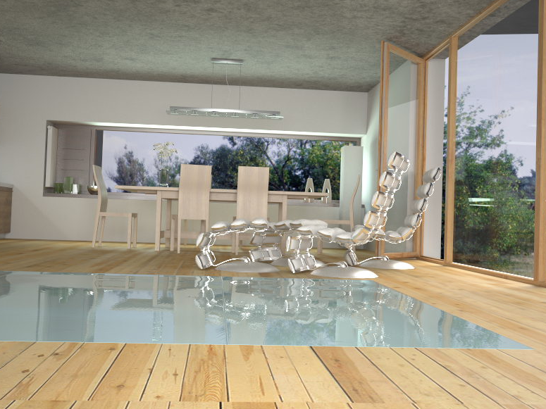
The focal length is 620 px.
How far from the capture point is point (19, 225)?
30.4 feet

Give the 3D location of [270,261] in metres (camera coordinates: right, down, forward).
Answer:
(-0.02, 0.57, 6.28)

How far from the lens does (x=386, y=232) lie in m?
6.22

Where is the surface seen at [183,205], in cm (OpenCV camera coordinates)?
(-103, 1, 716)

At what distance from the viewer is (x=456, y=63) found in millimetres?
6497

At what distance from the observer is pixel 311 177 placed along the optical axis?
10.1 meters

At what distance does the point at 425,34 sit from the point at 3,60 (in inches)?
221

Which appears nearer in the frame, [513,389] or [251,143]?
[513,389]

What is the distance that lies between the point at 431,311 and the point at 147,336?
152 cm

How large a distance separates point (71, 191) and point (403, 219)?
508cm

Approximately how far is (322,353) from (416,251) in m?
5.59

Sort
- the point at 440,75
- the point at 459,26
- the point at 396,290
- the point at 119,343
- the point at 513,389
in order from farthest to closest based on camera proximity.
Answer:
the point at 440,75 → the point at 459,26 → the point at 396,290 → the point at 119,343 → the point at 513,389

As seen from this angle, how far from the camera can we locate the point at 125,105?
30.9 feet

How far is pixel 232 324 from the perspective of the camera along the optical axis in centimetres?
255

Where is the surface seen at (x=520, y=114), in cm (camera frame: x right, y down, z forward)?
(201, -73, 506)

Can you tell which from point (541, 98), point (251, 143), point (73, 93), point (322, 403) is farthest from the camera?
point (251, 143)

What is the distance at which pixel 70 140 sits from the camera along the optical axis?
970 cm

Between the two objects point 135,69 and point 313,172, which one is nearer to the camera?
point 135,69

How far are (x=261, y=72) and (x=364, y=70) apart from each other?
1.41 meters

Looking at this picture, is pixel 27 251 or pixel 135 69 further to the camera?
pixel 135 69

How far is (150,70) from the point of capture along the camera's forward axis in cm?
877

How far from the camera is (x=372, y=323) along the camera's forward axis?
8.88 feet

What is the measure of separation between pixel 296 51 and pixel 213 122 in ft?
7.99
